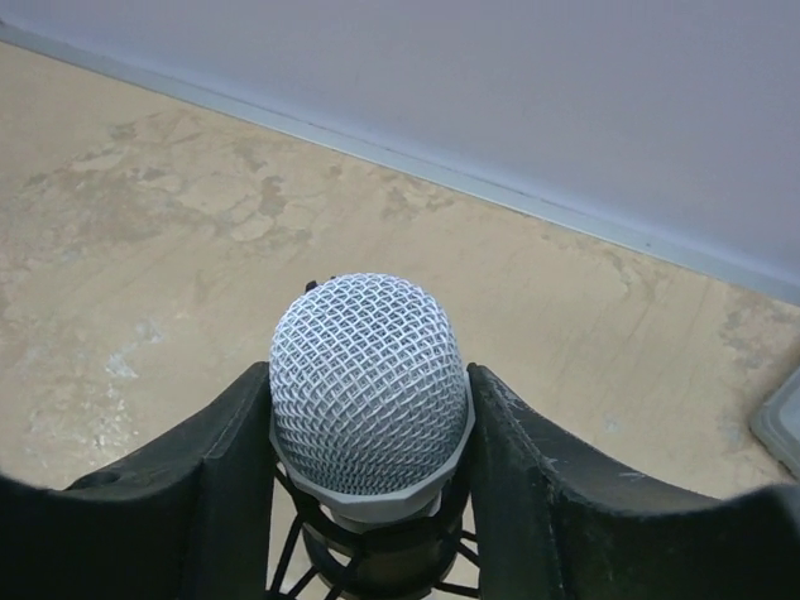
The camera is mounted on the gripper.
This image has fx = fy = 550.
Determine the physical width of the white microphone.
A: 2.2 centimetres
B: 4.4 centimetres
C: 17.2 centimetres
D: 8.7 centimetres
B
